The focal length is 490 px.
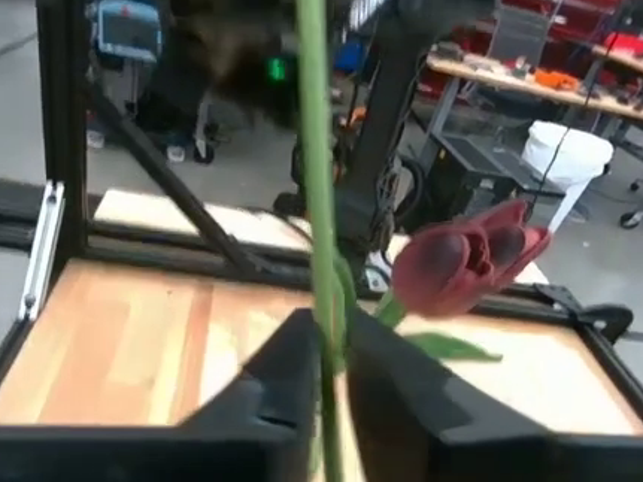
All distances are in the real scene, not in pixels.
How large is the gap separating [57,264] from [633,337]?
2602mm

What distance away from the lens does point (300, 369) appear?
0.07 m

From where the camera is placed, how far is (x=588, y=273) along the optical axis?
9.189 feet

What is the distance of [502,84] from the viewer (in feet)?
9.88

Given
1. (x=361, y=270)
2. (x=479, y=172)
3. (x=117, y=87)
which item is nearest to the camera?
(x=361, y=270)

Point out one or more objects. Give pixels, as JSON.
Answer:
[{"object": "thin green stem", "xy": [325, 314]}]

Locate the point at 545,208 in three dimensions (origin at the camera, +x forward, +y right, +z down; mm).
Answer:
(2431, 1089, -160)

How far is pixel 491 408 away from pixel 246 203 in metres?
2.43

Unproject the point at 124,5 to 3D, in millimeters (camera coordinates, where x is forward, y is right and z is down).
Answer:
(2138, -904, -1081)

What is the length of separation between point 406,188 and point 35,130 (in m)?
2.04

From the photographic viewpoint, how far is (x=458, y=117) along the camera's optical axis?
139.24 inches

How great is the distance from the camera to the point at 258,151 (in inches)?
119.18

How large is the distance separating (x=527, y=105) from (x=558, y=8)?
1.14 metres

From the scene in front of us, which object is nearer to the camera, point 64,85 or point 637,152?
point 64,85

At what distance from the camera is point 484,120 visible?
3.49m

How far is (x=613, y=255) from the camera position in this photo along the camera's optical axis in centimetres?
308.4

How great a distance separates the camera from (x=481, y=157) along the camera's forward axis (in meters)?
2.41

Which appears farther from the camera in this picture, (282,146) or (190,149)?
(282,146)
